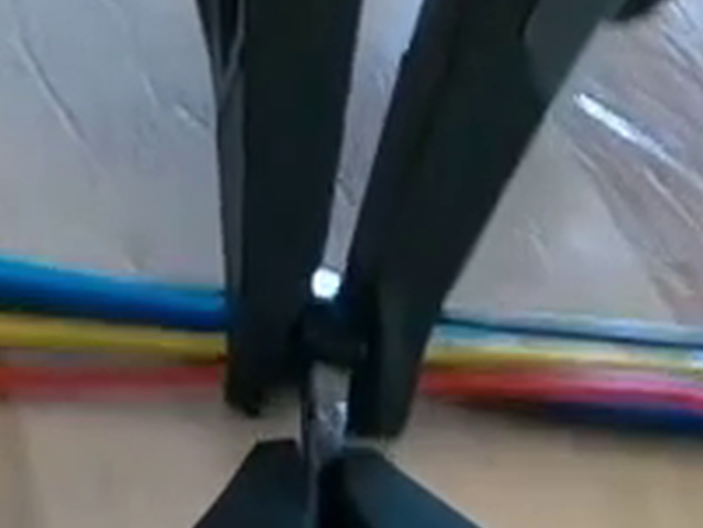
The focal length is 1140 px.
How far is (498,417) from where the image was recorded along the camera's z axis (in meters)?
0.14

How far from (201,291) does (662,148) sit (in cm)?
7.2

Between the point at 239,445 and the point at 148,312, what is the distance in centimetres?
1.9

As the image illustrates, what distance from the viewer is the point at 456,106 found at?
0.11 metres

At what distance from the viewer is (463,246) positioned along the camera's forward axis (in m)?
0.11

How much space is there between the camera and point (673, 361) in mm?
142

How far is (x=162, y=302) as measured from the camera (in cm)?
13.2

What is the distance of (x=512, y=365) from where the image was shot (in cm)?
13.5

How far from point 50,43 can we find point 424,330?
0.257 ft

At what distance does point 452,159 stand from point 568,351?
1.48 inches

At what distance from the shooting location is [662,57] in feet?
0.59

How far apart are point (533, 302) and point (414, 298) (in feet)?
0.12

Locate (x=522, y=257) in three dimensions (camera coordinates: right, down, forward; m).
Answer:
(0.022, -0.001, 0.151)

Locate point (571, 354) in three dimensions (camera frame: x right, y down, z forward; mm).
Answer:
(26, 11, 139)

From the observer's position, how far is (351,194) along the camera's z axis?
15.2 centimetres

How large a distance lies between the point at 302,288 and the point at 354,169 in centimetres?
4.6

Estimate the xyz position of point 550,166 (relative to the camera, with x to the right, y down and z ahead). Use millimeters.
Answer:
(27, -13, 161)

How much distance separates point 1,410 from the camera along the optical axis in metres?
0.12
